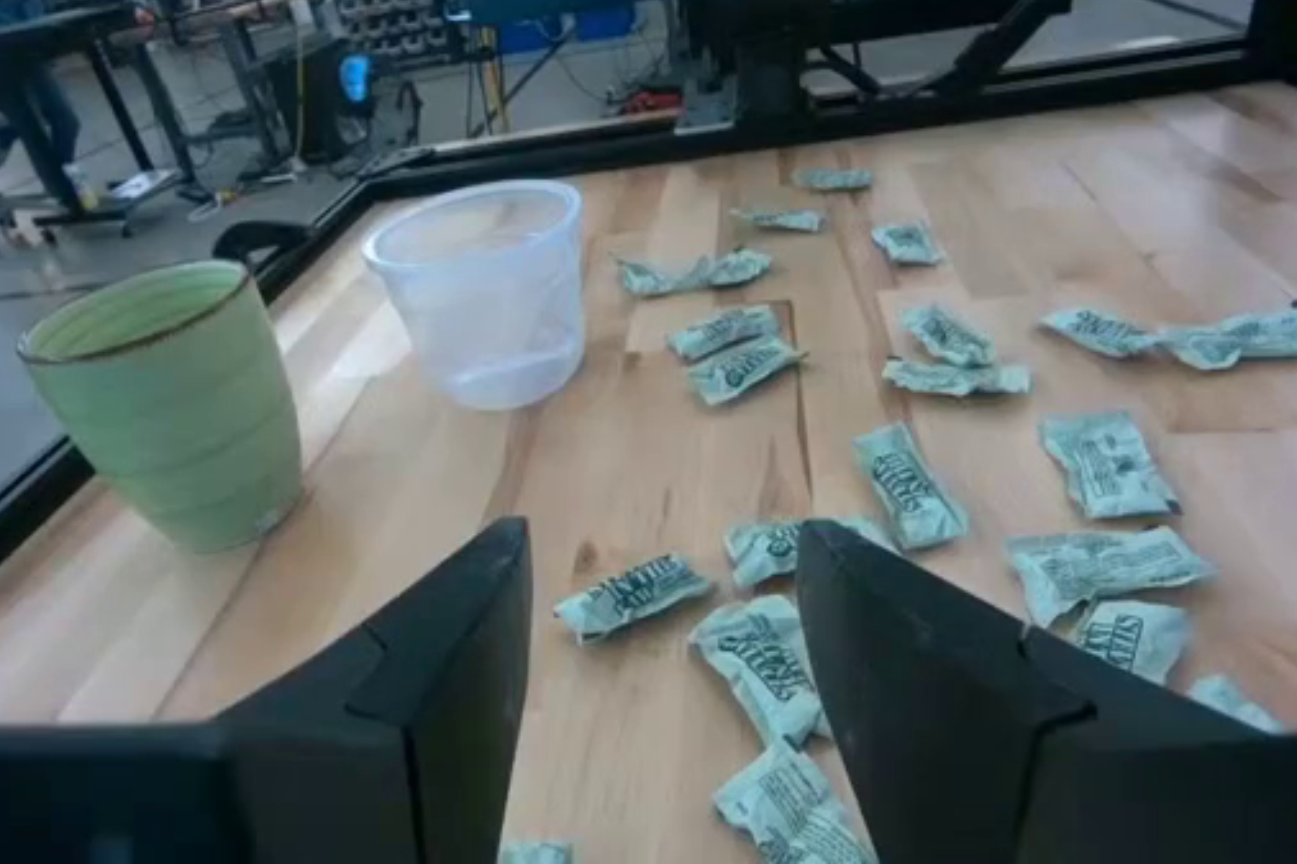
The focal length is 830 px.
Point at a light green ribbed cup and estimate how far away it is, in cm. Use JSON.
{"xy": [155, 362], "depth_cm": 26.6}
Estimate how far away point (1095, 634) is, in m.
0.201
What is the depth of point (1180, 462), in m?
0.242
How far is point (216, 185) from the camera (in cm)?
320.6
